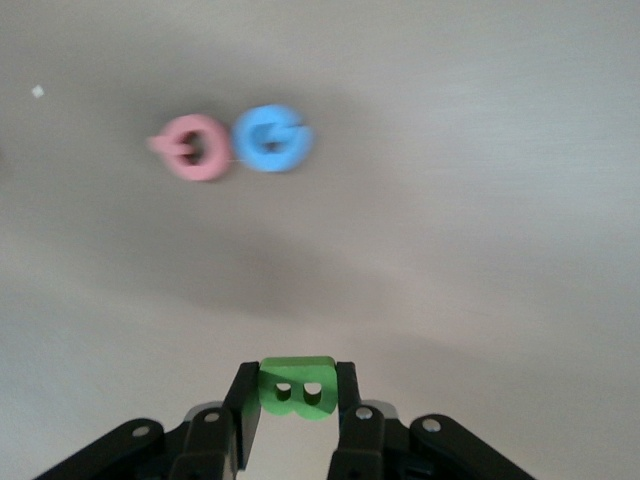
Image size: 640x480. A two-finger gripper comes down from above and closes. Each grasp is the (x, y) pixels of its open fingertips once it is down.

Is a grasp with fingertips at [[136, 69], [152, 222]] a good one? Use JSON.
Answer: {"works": false, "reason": "slips"}

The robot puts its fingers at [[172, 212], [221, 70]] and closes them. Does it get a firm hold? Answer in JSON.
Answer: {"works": true}

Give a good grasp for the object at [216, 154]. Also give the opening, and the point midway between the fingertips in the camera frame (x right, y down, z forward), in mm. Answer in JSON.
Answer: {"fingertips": [[187, 94], [210, 198]], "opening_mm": 54, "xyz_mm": [-64, -48, 200]}

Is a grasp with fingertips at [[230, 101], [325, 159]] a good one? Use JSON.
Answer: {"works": true}

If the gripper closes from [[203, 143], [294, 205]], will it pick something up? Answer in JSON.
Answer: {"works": false, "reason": "slips"}

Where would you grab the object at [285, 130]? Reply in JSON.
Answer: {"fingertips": [[260, 82], [283, 189]]}

